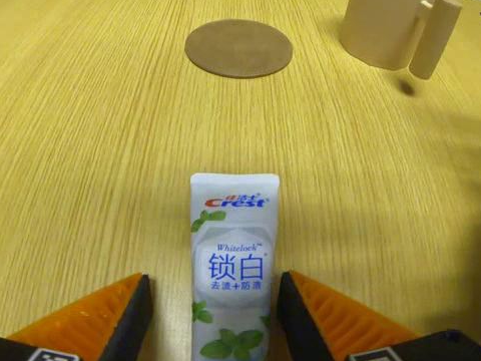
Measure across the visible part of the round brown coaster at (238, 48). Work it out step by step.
True size: about 8.9 cm
Edges: (184, 49), (293, 49)
Apparent size = 293 - 184 = 109 px
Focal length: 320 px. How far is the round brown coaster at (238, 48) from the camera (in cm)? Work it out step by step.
Depth = focal length * true size / apparent size = 320 * 8.9 / 109 = 26.1 cm
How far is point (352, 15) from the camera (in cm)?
23.3
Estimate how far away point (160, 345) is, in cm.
11.6
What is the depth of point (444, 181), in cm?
17.2
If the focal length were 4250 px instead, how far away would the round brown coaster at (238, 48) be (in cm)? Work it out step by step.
Depth = focal length * true size / apparent size = 4250 * 8.9 / 109 = 347.0 cm
